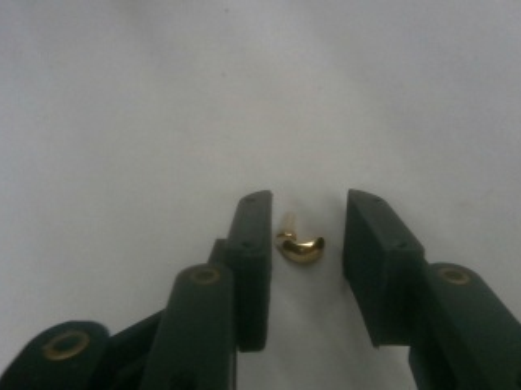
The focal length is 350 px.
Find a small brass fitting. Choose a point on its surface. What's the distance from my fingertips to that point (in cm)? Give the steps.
Where the fingertips would meet: pixel (305, 222), depth ≈ 11.2 cm
Small brass fitting: pixel (303, 252), depth ≈ 10.7 cm
Ahead = object depth - fingertip depth = 10.7 - 11.2 = -0.5 cm
Right of the fingertips ≈ -0.1 cm
Down from the fingertips ≈ 0.9 cm
Straight-line distance = √(ahead² + right² + down²) = √((-0.5)² + (-0.1)² + 0.9²) = 1.0 cm
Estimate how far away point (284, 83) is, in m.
0.12
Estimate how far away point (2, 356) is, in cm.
11.0
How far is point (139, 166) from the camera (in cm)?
12.0
